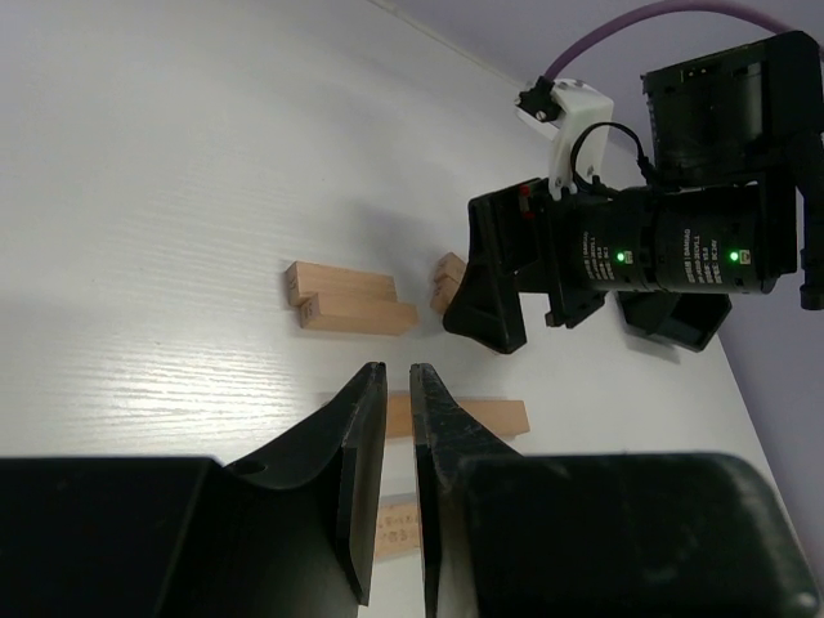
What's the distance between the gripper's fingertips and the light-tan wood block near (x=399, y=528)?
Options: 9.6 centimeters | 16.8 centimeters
16.8 centimeters
